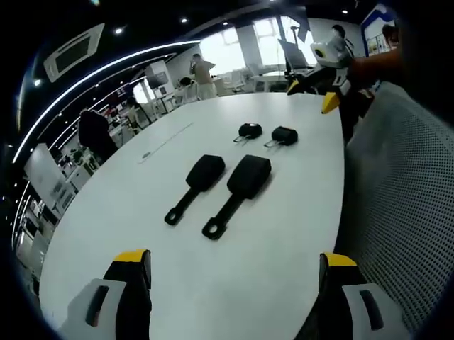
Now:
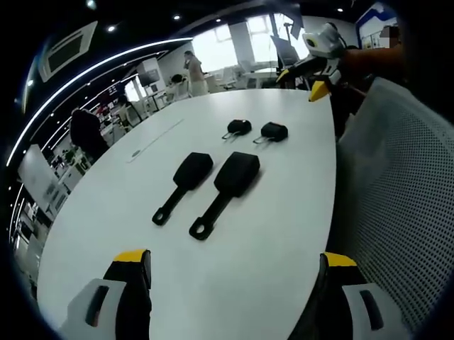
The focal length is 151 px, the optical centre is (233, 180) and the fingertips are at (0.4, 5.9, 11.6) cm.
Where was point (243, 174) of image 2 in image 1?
[255, 177]
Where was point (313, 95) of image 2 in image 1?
[326, 108]
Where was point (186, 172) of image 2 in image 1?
[198, 174]
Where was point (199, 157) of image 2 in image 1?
[211, 159]
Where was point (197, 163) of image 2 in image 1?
[209, 165]
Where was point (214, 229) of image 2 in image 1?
[227, 229]
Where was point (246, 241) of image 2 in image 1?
[258, 241]
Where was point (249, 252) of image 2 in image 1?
[261, 252]
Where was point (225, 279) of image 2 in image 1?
[237, 279]
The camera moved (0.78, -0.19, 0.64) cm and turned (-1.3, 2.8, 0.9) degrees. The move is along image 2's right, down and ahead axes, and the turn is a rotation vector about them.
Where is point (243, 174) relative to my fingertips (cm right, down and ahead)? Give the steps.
Match in image 1: (255, 177)
Lens distortion: small
Corrected for the turn = (255, 177) rotated by (1.3, -2.8, -0.9) degrees = (247, 173)
Parallax in x = 247 - 243 = 4 px, too small to triangulate
Estimated depth ~ 22.6 cm
Right of the camera = (x - centre x) * depth / focal length = (243 - 233) * 22.6 / 151 = 1.5 cm
Down from the camera = (y - centre y) * depth / focal length = (174 - 180) * 22.6 / 151 = -0.9 cm
Offset = (right, down, depth) - fingertips = (1.5, -0.9, 22.6) - (0.4, 5.9, 11.6) = (1.1, -6.8, 11.0) cm
Between the fingers? no
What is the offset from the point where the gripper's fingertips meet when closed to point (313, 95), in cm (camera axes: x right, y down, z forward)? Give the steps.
Match in image 1: (326, 108)
Lens distortion: too large to triangulate
Estimated depth ~ 20.8 cm
Right of the camera ~ 14.2 cm
Down from the camera ~ -15.0 cm
Offset = (right, down, depth) - fingertips = (14.2, -15.0, 20.8) - (0.4, 5.9, 11.6) = (13.8, -20.9, 9.2) cm
Between the fingers? no
